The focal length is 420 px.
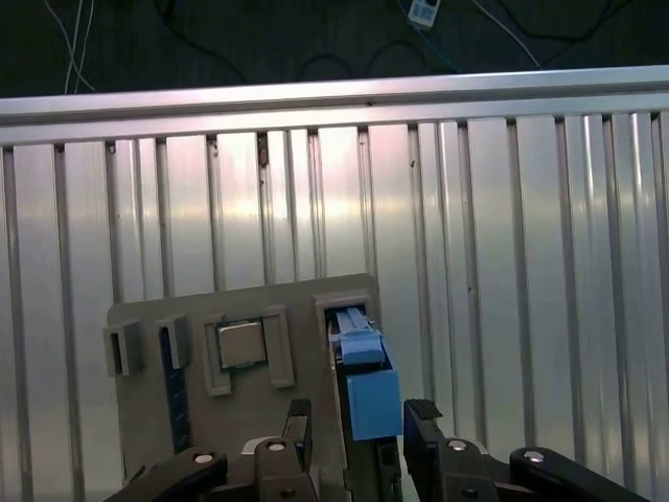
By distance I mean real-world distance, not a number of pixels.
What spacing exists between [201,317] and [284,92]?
0.186m

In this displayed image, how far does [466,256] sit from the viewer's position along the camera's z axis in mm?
333

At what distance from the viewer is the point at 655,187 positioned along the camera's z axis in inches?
13.25

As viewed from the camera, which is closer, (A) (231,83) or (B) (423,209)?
(B) (423,209)

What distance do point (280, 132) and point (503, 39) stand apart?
1.142m

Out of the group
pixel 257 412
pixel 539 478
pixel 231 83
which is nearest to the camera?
pixel 539 478

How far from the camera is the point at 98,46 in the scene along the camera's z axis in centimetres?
115.9

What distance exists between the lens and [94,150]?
1.060ft

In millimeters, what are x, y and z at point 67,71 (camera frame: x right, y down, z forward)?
(-751, -525, 1159)

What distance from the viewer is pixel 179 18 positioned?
116.0cm

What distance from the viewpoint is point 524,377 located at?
330 millimetres

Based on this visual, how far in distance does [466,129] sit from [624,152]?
0.428ft

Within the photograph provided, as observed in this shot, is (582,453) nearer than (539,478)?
No

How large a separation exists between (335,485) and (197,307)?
0.173m

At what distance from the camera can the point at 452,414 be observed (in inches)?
12.90

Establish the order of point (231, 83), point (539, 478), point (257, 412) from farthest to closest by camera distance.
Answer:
point (231, 83)
point (257, 412)
point (539, 478)

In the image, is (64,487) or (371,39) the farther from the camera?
(371,39)

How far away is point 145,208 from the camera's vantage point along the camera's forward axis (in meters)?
0.324

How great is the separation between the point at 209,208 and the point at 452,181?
0.193 metres

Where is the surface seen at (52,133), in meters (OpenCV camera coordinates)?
(-0.220, -0.097, 0.322)

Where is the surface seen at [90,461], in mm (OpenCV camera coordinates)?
(-189, 160, 320)

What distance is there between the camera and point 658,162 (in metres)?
0.337

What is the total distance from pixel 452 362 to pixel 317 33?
3.641ft
